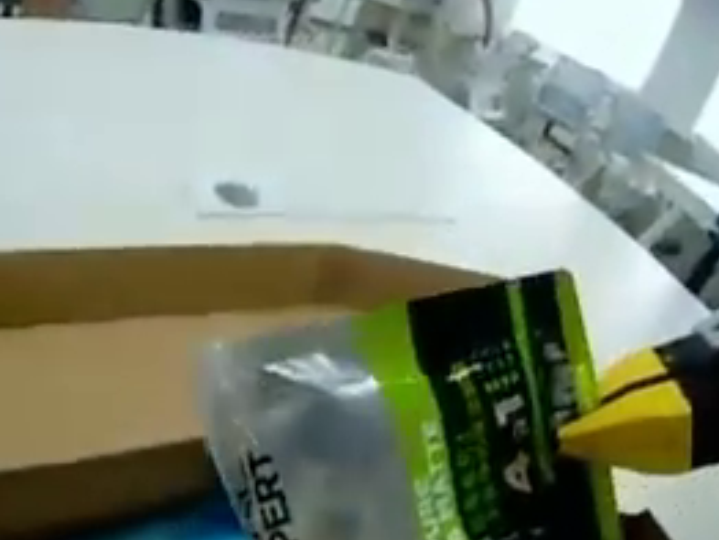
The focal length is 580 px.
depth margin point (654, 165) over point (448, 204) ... 158.3 cm.
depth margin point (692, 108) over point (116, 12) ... 160.6 cm.
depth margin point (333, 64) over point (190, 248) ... 74.9 cm.
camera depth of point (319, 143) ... 66.4 cm.
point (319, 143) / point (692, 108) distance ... 472.0 cm.
